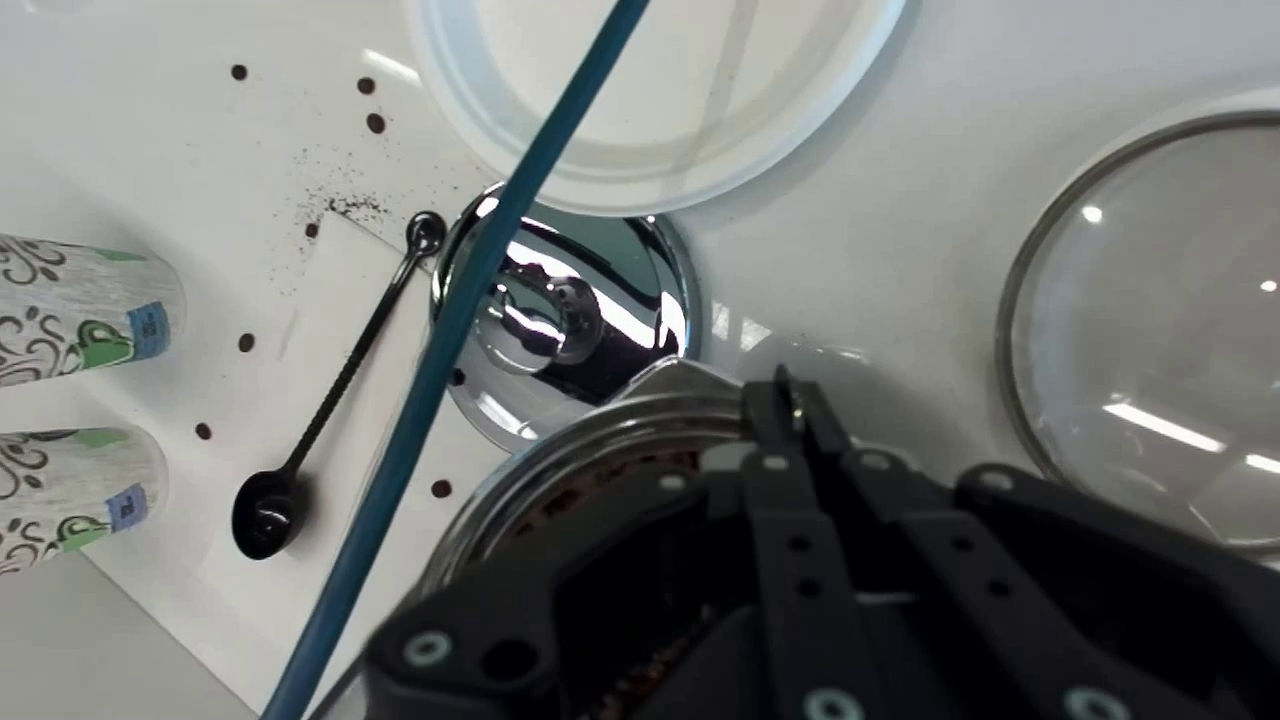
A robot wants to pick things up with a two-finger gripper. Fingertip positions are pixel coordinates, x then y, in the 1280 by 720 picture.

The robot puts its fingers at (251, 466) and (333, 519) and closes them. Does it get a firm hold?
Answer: Yes

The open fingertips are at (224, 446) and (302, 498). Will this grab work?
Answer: No

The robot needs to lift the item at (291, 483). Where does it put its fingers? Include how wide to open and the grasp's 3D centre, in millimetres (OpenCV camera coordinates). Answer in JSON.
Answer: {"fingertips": [[317, 394], [356, 421]], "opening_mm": 30, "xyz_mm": [-162, 24, 386]}

